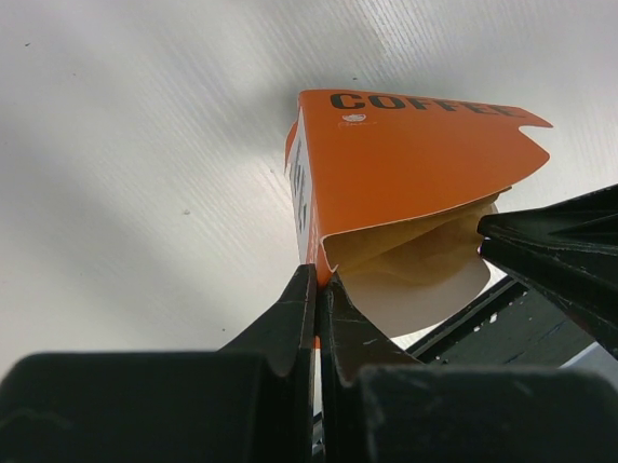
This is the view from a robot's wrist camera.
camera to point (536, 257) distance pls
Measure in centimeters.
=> approximately 18.4 centimeters
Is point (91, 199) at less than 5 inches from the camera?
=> no
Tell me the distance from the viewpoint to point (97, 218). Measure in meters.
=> approximately 0.262 meters
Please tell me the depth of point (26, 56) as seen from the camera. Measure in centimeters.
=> approximately 22.0 centimeters
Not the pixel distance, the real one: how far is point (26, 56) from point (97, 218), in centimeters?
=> approximately 9.5 centimeters
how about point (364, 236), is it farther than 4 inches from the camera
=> yes
